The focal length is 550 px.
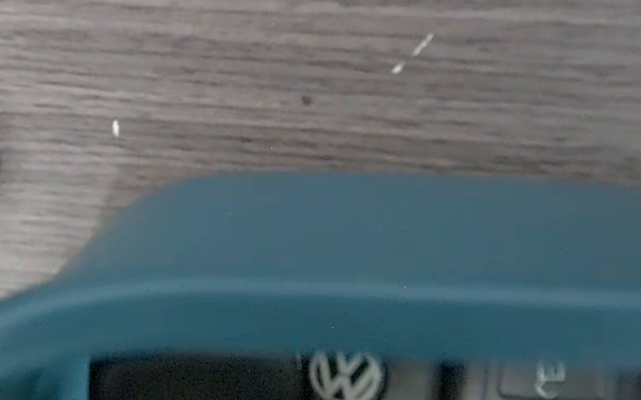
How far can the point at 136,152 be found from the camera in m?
0.105

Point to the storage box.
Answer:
(409, 248)

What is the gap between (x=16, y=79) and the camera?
0.319ft

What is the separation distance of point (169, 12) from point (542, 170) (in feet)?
0.245

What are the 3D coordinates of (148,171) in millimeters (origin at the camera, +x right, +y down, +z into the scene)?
(-35, -5, 107)

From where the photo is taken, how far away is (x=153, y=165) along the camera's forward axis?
10.6 cm

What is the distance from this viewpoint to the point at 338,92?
0.348 ft

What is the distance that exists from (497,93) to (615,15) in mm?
22

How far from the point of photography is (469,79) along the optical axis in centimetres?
10.8

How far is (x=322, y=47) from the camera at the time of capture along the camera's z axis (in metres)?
0.103

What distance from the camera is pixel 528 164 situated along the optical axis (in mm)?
115

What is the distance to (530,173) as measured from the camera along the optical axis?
0.116 metres

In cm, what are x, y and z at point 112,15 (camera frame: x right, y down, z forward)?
(-3.9, -3.3, 9.6)

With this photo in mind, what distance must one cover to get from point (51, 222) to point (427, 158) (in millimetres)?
77

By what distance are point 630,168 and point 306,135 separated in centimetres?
5.8
